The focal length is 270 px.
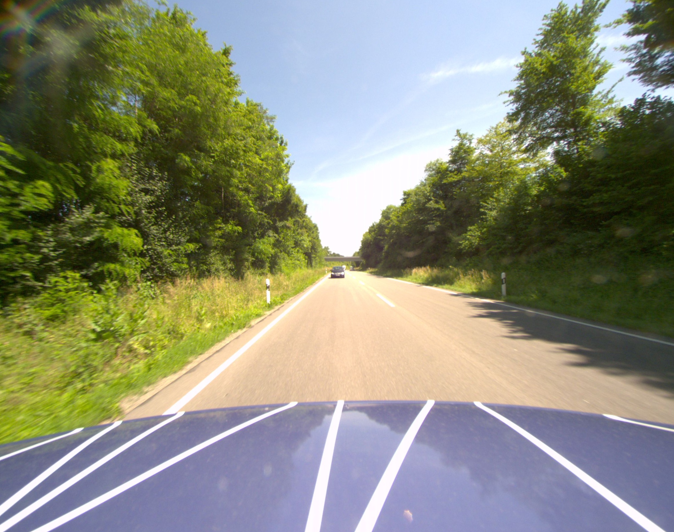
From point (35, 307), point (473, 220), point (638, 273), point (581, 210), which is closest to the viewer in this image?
point (35, 307)

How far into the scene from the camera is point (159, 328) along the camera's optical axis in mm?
6028

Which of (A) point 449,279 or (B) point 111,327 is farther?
(A) point 449,279

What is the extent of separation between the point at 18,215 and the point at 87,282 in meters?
3.59

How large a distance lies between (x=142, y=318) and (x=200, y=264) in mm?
7670

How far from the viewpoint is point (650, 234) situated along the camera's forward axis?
970 centimetres

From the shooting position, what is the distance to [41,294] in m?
6.44

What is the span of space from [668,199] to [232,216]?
72.3 feet

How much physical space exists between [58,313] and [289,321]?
17.1ft

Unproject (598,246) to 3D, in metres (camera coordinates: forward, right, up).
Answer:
(11.85, 11.83, 0.88)

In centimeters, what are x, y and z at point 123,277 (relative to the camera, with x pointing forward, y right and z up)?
(810, -641, -37)

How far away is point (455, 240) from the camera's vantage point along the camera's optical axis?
86.4 feet

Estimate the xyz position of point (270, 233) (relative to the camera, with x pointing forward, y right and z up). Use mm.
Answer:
(25285, -6294, 3059)

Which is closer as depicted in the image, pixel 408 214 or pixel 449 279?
pixel 449 279

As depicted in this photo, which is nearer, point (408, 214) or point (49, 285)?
point (49, 285)

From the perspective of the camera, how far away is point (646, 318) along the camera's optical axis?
21.8 feet

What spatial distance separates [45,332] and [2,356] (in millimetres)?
1962

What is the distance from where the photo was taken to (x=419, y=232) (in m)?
34.2

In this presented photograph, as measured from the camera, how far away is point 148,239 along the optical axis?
9586 mm

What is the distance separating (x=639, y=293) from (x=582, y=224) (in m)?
7.34

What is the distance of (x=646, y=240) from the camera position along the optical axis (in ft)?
32.1

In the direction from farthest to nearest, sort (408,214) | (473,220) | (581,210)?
(408,214) > (473,220) > (581,210)

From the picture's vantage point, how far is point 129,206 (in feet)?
27.5
